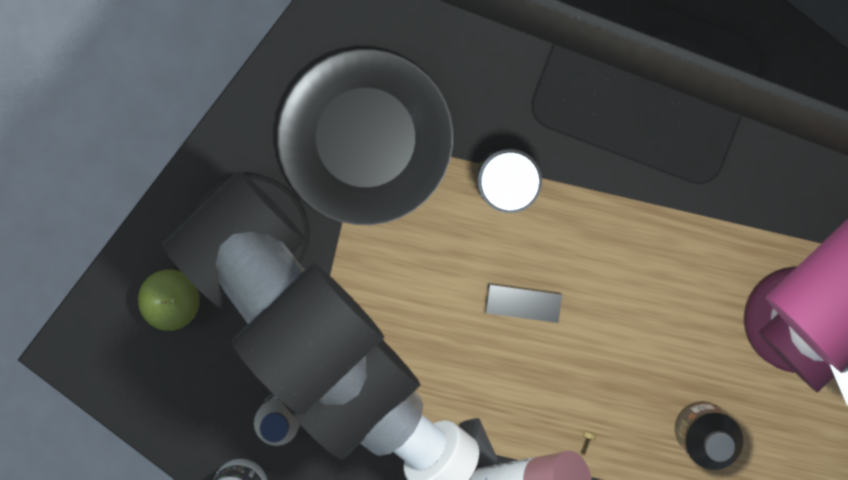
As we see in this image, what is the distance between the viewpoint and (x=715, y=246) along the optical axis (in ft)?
6.88

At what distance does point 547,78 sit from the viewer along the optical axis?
2.08 meters

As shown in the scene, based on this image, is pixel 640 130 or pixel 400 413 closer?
pixel 400 413

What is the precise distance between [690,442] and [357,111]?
1.659 feet

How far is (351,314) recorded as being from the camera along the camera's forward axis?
1.74 meters

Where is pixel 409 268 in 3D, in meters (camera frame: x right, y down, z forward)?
(-0.016, 0.031, 2.099)

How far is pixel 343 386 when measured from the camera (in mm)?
1803

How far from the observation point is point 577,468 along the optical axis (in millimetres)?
1914

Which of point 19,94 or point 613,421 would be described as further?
point 19,94

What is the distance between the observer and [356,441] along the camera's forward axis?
185.1cm

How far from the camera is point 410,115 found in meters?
2.09

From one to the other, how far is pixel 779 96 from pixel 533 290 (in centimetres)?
52.1

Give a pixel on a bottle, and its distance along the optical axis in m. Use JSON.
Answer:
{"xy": [709, 435], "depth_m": 1.987}

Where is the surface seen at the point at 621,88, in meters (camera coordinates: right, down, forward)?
(0.215, -0.165, 2.080)

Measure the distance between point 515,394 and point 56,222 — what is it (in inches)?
37.09

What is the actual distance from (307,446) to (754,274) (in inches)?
20.78

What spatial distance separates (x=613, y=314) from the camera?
210.2 centimetres

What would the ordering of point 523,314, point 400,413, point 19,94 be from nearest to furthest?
point 400,413
point 523,314
point 19,94
